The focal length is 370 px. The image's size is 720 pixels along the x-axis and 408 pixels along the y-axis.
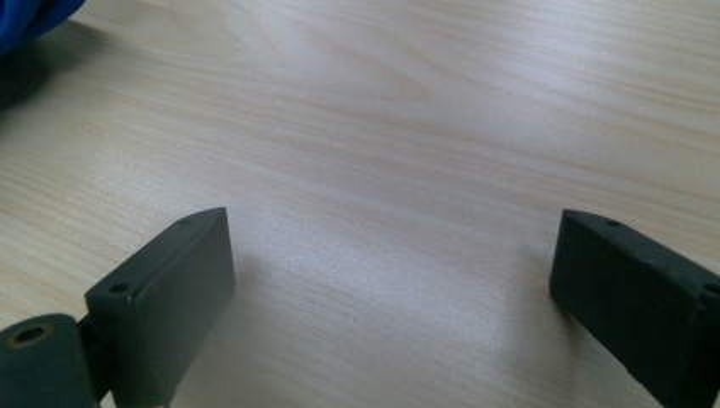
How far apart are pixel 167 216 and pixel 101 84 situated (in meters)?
0.065

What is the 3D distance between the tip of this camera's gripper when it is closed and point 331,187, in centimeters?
2.1

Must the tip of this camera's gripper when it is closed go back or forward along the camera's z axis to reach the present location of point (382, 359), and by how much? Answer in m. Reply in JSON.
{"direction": "back", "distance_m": 0.021}

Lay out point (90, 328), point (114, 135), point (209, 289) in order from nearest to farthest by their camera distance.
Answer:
point (90, 328) < point (209, 289) < point (114, 135)

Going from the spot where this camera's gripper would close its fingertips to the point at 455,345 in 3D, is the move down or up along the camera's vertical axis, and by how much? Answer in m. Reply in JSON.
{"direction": "down", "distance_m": 0.029}

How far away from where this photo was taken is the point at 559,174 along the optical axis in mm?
116

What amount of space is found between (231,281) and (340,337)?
33 mm

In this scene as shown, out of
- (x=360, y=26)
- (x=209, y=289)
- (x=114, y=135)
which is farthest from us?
(x=360, y=26)

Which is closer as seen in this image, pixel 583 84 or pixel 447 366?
pixel 447 366

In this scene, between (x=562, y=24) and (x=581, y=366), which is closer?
(x=581, y=366)

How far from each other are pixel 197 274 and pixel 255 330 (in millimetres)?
32

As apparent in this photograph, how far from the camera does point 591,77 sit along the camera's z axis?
13.6 centimetres

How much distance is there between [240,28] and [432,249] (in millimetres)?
116

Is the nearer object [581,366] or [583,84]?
[581,366]

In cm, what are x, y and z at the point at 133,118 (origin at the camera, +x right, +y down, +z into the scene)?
(-7.8, -2.9, 12.6)

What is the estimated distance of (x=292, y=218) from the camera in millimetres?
109

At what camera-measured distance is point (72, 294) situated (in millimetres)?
98

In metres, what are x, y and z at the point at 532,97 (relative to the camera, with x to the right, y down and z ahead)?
(0.062, -0.038, 0.131)

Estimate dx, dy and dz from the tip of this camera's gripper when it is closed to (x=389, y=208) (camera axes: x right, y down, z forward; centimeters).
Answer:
(0.0, -0.5, -0.2)

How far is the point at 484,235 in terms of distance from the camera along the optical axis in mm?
107

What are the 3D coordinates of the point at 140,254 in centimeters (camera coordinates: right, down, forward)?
(-3.7, 0.9, 6.2)

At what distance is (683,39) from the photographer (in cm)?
14.5

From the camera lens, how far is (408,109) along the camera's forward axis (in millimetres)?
128

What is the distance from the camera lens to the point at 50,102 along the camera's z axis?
12.9cm

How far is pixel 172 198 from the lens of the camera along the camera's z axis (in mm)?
112

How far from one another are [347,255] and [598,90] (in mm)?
109

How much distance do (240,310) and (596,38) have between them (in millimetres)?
164
